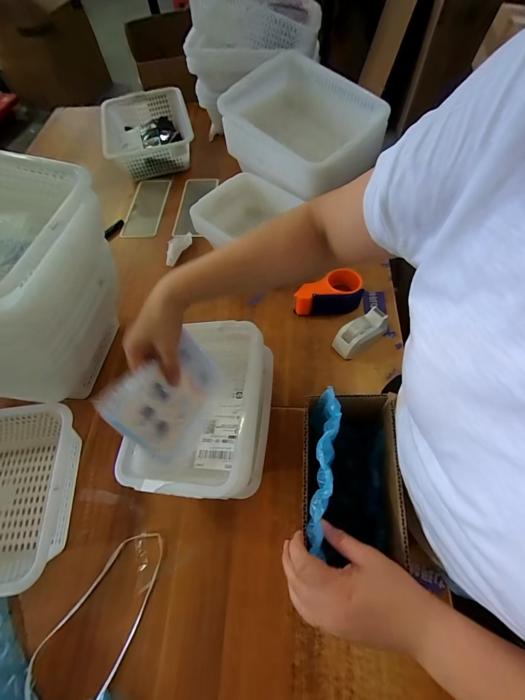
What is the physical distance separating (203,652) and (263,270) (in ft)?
1.748

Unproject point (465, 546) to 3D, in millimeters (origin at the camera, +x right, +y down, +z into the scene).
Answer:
(137, 133, 206)

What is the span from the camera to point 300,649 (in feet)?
1.420

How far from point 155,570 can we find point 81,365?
1.150ft

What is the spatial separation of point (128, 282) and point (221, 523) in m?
0.573

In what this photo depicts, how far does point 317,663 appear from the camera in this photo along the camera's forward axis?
0.425 meters

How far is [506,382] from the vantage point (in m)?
0.172

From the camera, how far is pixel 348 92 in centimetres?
71.8

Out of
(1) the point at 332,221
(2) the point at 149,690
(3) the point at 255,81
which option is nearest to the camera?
(1) the point at 332,221

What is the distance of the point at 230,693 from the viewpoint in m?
0.404

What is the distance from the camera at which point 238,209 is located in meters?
0.775

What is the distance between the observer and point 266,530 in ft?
1.640

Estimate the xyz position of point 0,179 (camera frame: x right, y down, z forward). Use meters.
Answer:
(-0.398, -0.260, 0.463)

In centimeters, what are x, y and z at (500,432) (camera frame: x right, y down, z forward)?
(13.8, 4.8, 17.6)

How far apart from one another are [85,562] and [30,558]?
8.6cm

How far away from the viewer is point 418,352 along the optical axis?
244 mm

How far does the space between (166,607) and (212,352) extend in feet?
1.326

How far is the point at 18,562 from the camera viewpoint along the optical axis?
48.7 centimetres

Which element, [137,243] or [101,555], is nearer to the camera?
[101,555]

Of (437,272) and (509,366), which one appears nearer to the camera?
(509,366)

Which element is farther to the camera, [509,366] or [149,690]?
[149,690]

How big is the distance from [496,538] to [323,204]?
1.022ft

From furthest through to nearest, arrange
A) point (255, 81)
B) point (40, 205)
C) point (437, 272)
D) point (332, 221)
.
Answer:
point (255, 81), point (40, 205), point (332, 221), point (437, 272)
